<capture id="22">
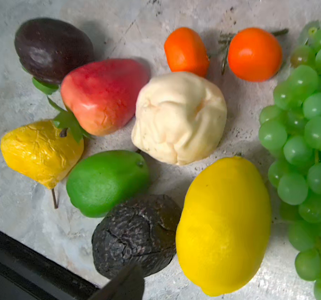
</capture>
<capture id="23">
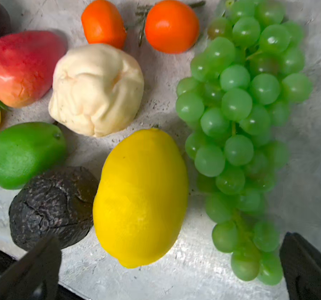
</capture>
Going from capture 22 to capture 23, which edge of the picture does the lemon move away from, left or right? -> right
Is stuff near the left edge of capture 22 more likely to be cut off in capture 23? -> yes
